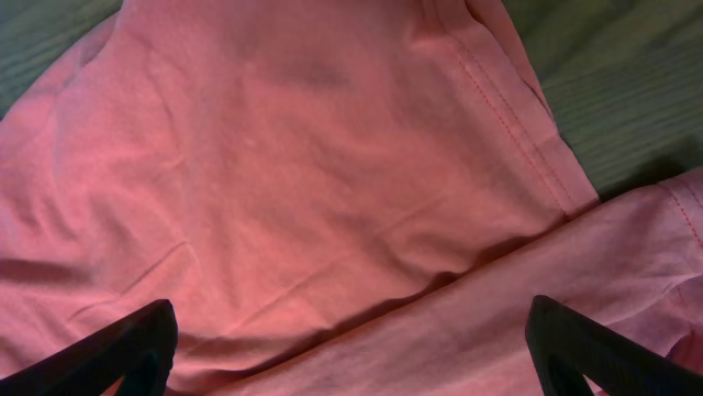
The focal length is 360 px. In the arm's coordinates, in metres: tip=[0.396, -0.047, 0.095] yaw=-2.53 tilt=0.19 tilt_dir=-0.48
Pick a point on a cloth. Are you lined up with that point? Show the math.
Cloth: pixel (289, 165)
Spot straight below the gripper: (366, 210)
Gap right in the image ≈ -0.042 m
Gap up in the image ≈ 0.024 m
Image right, in the arm's axes = (cos(yaw), sin(yaw)) = (cos(-2.53), sin(-2.53)) = (-0.819, -0.574)
Image up, in the arm's axes = (-sin(yaw), cos(yaw)) = (0.574, -0.819)
Move = gap right × image right + gap up × image up = -0.042 × (-0.819, -0.574) + 0.024 × (0.574, -0.819) = (0.048, 0.004) m
Target = tip + move = (0.396, -0.047) + (0.048, 0.004) = (0.444, -0.043) m
Length of the move = √(0.048² + 0.004²) = 0.048 m
Lined up (within 0.02 m)? 0.048 ≥ 0.02, so no
